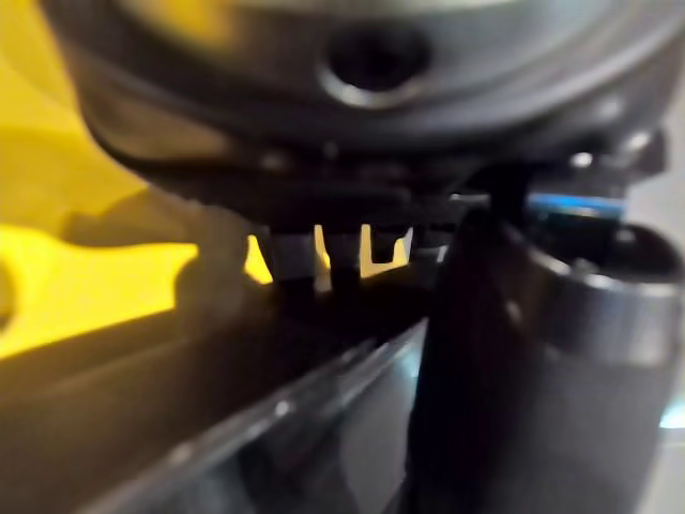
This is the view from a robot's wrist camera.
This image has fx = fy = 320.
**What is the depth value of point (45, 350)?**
7.6 cm

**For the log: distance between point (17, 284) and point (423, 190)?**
9.5 cm

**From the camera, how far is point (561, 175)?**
5.2 cm

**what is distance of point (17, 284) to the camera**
7.4 cm

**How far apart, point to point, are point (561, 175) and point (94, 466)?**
9.9 cm

